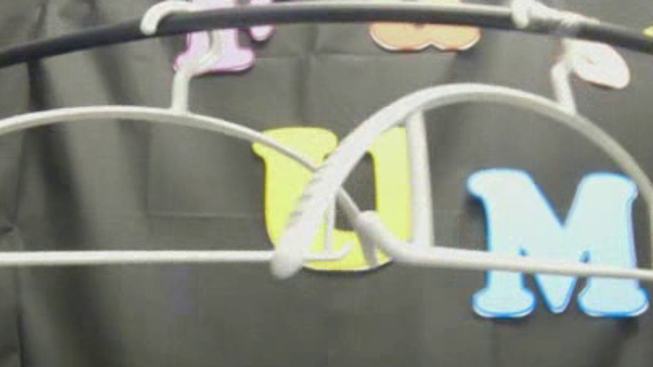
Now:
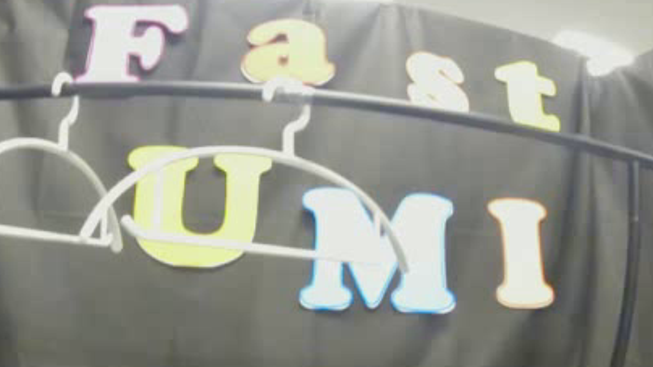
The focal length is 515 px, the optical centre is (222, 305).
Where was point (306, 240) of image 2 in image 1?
[475, 233]
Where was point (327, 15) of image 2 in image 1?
out of view
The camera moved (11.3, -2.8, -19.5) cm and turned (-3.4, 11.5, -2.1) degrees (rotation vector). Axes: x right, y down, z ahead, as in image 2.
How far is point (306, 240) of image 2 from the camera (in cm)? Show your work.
Same point in image 1: (475, 233)
Lens distortion: too large to triangulate
Depth: about 114.1 cm
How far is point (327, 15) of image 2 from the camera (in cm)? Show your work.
Same point in image 1: out of view, so can't triangulate
Depth: about 116.7 cm
